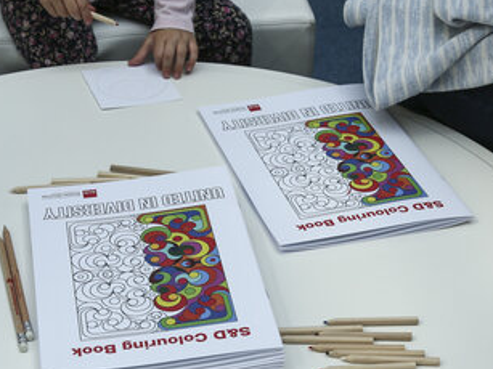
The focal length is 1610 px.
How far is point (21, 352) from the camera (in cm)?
142.3
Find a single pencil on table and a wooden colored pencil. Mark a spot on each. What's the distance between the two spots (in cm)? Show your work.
Single pencil on table: at (18, 287), depth ~ 147.4 cm
Wooden colored pencil: at (12, 297), depth ~ 146.4 cm
Gap in the image plane ~ 1.0 cm
Depth gap = 147.4 - 146.4 = 1.0 cm
Distance = sqrt(gap in the image plane**2 + depth gap**2) = sqrt(1.0**2 + 1.0**2) = 1.4 cm
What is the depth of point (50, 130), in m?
1.730
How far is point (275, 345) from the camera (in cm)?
138.0
